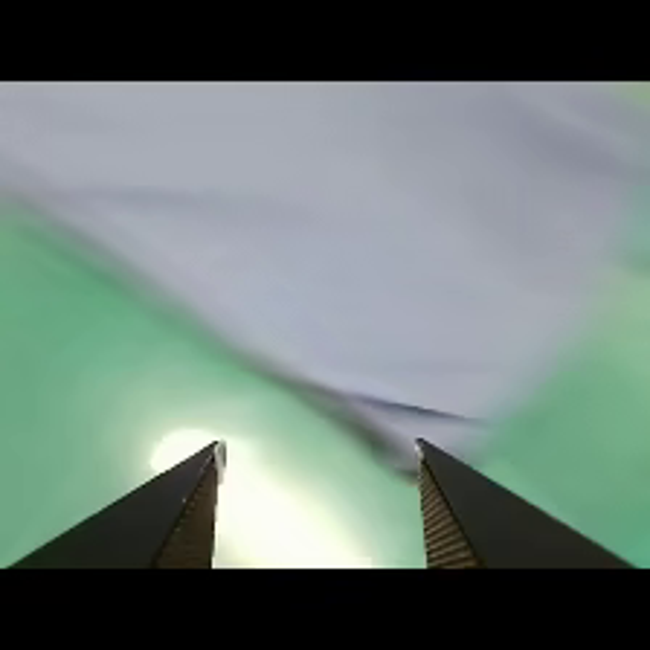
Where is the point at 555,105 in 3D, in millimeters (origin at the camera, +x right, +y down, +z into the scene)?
(137, -128, 334)

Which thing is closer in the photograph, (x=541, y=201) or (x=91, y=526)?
(x=91, y=526)

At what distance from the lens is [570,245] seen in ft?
1.10

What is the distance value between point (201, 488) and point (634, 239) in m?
0.28

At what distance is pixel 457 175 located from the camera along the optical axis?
342 millimetres

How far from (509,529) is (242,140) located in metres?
0.29

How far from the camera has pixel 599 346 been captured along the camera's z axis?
33.8cm

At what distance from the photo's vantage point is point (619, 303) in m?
0.34

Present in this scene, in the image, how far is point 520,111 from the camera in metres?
0.34

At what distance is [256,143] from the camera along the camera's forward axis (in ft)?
1.17

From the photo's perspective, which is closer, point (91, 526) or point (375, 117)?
point (91, 526)

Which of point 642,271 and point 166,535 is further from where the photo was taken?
point 642,271

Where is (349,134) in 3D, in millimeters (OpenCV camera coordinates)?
(35, -119, 349)

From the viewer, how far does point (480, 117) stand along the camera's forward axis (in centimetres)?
33.9

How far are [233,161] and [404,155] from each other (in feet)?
0.30

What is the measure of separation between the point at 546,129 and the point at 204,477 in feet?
0.92

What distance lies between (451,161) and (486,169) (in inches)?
0.71

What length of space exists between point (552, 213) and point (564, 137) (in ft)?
0.12

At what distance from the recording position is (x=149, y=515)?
124 millimetres

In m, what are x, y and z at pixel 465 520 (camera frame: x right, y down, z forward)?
(0.034, 0.030, 0.125)

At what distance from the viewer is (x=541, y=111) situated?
1.099 feet
